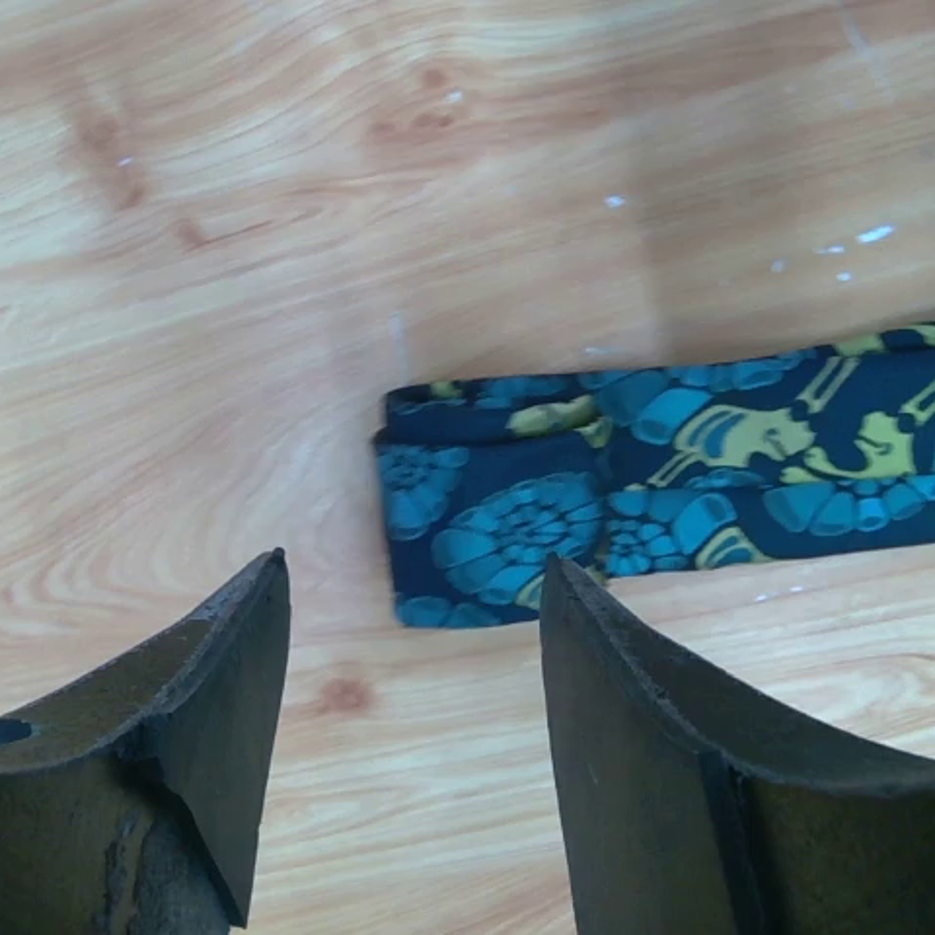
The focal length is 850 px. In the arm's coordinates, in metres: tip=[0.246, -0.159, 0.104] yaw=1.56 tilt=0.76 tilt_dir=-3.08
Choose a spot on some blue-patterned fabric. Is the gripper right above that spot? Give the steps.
Blue-patterned fabric: at (885, 439)
Spot straight below the gripper: (429, 520)
Error right in the picture ≈ 0.118 m
Error up in the picture ≈ 0.019 m
Picture right, in the arm's axes = (cos(yaw), sin(yaw)) = (cos(1.56), sin(1.56)) = (0.011, 1.000)
Picture up, in the arm's axes = (-sin(yaw), cos(yaw)) = (-1.000, 0.011)
Move = error right × picture right + error up × picture up = 0.118 × (0.011, 1.000) + 0.019 × (-1.000, 0.011) = (-0.018, 0.118) m
Target = tip + move = (0.246, -0.159) + (-0.018, 0.118) = (0.228, -0.041) m
Distance to move = √((-0.018)² + 0.118²) = 0.119 m
Lined up (within 0.02 m)? 0.119 ≥ 0.02, so no
